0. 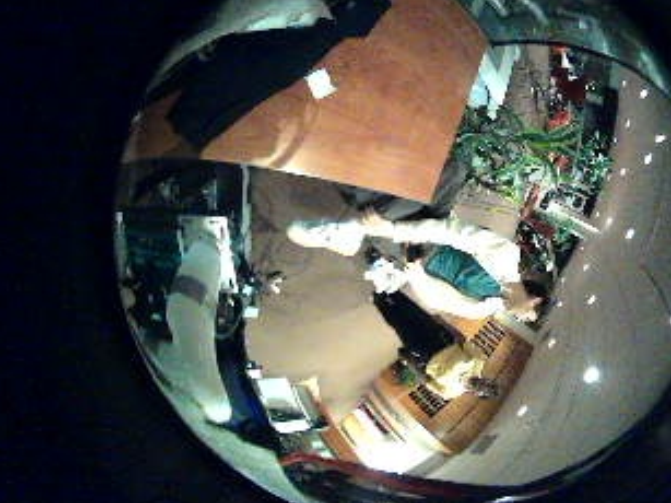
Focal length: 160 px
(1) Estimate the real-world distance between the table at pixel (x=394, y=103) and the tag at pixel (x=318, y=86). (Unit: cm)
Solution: 15.0 centimeters
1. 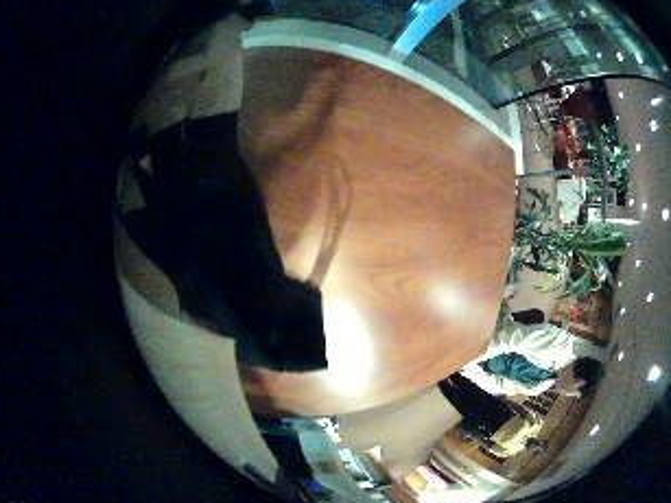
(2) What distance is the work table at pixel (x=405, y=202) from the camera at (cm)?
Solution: 20.0 centimeters
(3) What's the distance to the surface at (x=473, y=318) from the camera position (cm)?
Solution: 26.7 centimeters
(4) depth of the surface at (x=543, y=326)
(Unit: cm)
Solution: 31.5 centimeters
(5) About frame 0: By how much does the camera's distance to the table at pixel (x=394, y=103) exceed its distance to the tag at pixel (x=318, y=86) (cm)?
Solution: 3.2 centimeters
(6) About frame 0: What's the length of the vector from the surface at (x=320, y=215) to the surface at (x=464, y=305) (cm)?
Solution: 101.2 centimeters
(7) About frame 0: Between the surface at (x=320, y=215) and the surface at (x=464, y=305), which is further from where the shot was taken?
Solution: the surface at (x=320, y=215)
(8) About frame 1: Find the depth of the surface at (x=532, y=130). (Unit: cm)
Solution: 82.7 centimeters
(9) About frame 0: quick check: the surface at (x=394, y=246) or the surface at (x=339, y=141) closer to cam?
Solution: the surface at (x=339, y=141)
